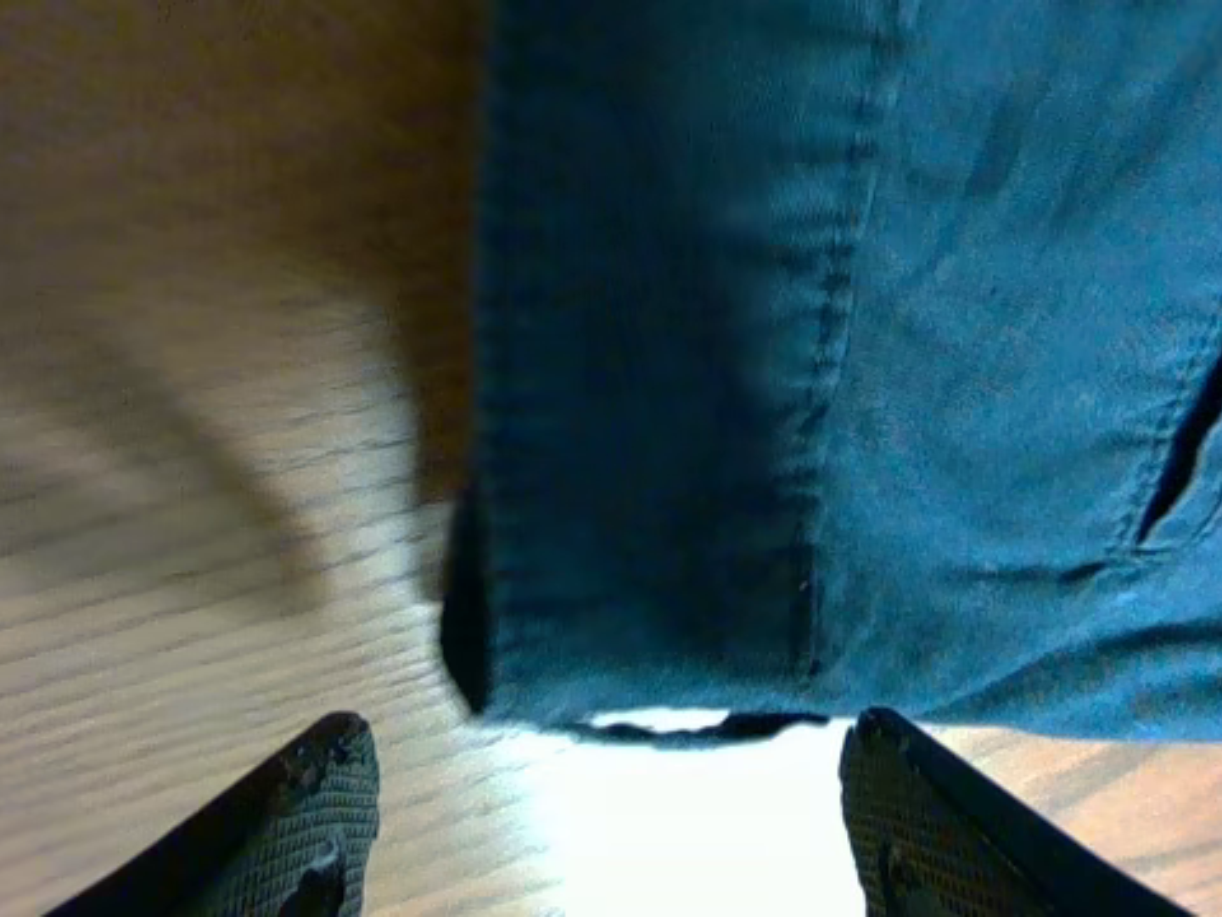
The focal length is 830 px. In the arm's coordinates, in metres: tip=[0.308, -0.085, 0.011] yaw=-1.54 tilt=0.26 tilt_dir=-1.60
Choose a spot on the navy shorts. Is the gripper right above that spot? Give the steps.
Navy shorts: pixel (940, 383)
Going straight down, the gripper lands at: (560, 618)
Offset right in the image ≈ 0.043 m
Offset up in the image ≈ 0.038 m
Image right, in the arm's axes = (cos(yaw), sin(yaw)) = (cos(-1.54), sin(-1.54)) = (0.031, -1.000)
Image up, in the arm's axes = (-sin(yaw), cos(yaw)) = (1.000, 0.031)
Move = offset right × image right + offset up × image up = 0.043 × (0.031, -1.000) + 0.038 × (1.000, 0.031) = (0.039, -0.042) m
Goal = tip + move = (0.308, -0.085) + (0.039, -0.042) = (0.347, -0.127) m
Length of the move = √(0.039² + (-0.042)²) = 0.057 m
Lined up (within 0.02 m)? 0.057 ≥ 0.02, so no
